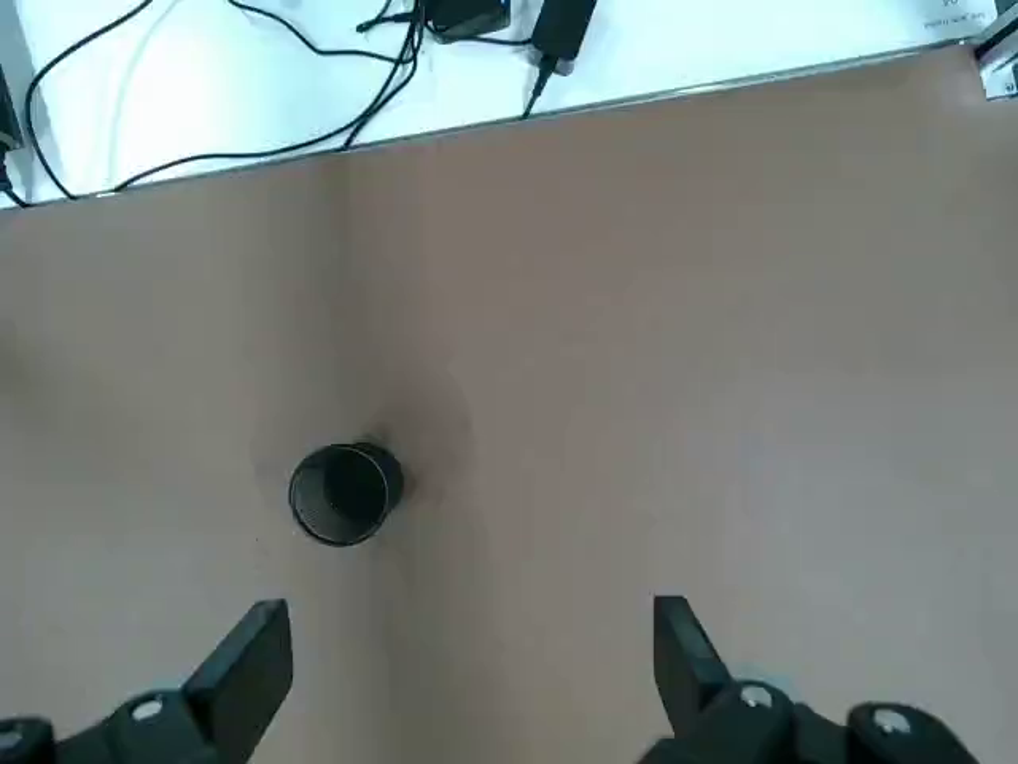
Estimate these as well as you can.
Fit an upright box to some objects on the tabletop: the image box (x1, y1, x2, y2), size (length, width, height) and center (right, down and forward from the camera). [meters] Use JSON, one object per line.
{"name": "black cup", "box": [288, 442, 404, 546], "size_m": [0.096, 0.091, 0.075], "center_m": [-0.149, 0.106, 0.598]}

